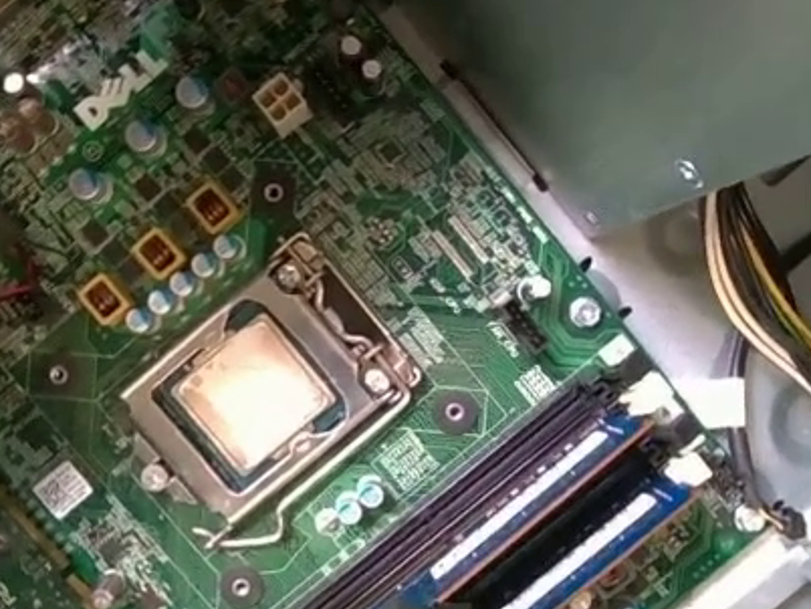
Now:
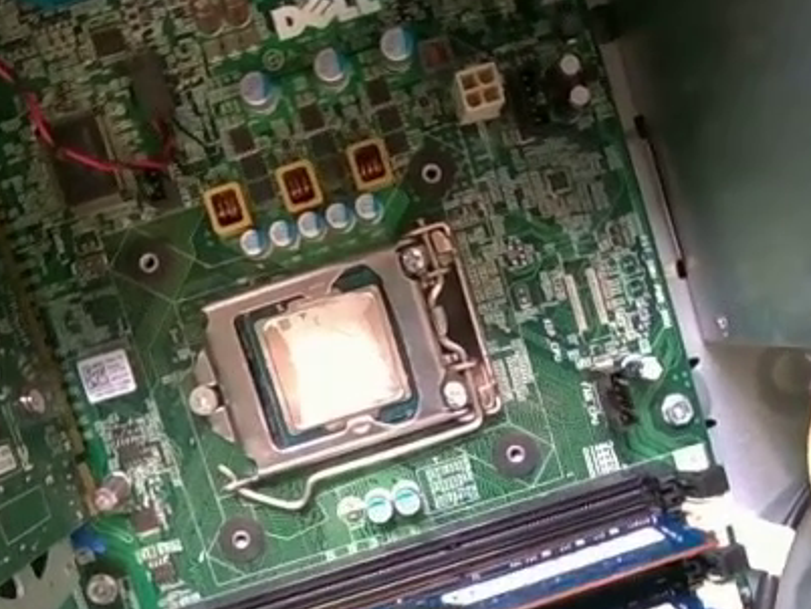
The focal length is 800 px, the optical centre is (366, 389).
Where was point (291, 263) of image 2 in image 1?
[182, 323]
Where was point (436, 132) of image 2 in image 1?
[263, 154]
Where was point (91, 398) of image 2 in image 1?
[58, 514]
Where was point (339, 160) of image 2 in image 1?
[186, 214]
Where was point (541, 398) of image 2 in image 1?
[457, 352]
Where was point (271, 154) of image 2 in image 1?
[125, 234]
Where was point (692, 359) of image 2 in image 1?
[584, 261]
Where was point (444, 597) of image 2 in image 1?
[434, 570]
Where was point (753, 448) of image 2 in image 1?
[678, 317]
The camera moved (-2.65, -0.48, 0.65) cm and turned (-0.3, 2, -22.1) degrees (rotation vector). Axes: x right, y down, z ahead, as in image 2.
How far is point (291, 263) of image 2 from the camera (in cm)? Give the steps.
Match in image 1: (182, 323)
Lens distortion: small
Corrected for the turn = (182, 323) rotated by (0.3, -2, 22.1) degrees = (193, 248)
Parallax in x = 193 - 291 = -98 px
Pixels from centre = 193 - 366 = -173 px
Depth = (focal length × move right - pixels from centre × move ahead) / parallax = (800 × (-2.65) - (-173) × 0.65) / (-98) = (-2120 - (-112.45)) / (-98) = -2007.55 / (-98) = 20.5 cm
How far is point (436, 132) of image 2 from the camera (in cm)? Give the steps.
Match in image 1: (263, 154)
Lens distortion: small
Corrected for the turn = (263, 154) rotated by (0.3, -2, 22.1) degrees = (332, 122)
Parallax in x = 332 - 436 = -104 px
Pixels from centre = 332 - 366 = -34 px
Depth = (focal length × move right - pixels from centre × move ahead) / parallax = (800 × (-2.65) - (-34) × 0.65) / (-104) = (-2120 - (-22.1)) / (-104) = -2097.9 / (-104) = 20.2 cm
